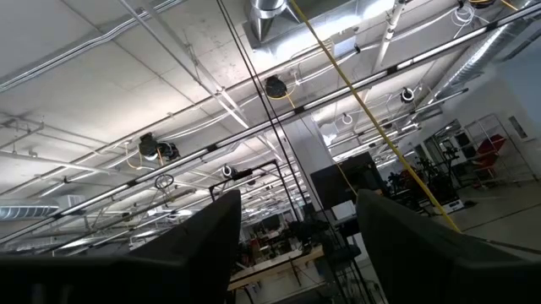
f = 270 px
What depth does the camera see the spot at pixel (68, 154) at? In centimeters, please.
Answer: 323
Quick one: depth of the spot at pixel (208, 13)? In centimeters, please.
Answer: 221
What distance separates the spot at pixel (51, 178) from the camera? In centimeters, please.
Answer: 357
